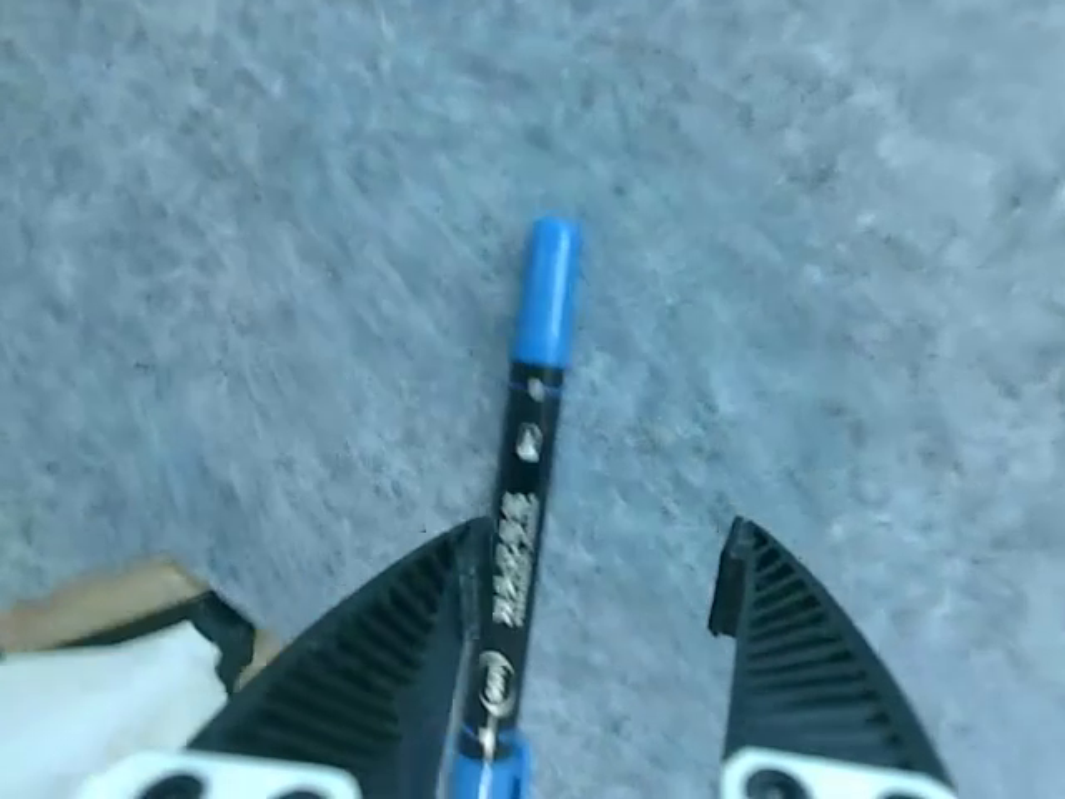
Where along the depth axis is the blue pen at (490, 764), counting from the camera?
139 mm

Tell me the distance between the blue cap at (553, 257) and the blue pen at (490, 764).
94 mm

Longest visible extent of the blue cap at (553, 257)?
27 mm

camera to the blue cap at (553, 257) distance pls
136 mm

